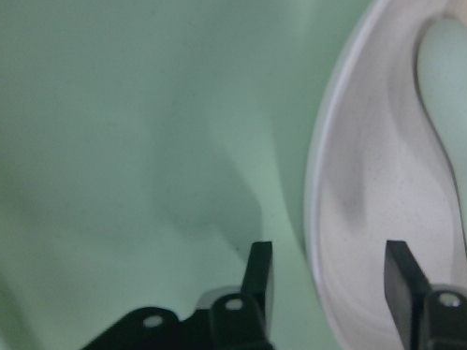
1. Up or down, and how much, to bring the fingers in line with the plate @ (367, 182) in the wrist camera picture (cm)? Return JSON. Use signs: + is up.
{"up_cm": 2.4}
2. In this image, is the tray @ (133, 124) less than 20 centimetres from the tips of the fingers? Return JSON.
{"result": true}
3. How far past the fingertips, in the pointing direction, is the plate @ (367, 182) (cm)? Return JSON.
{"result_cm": 3.2}
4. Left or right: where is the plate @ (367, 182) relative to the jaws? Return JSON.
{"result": "right"}
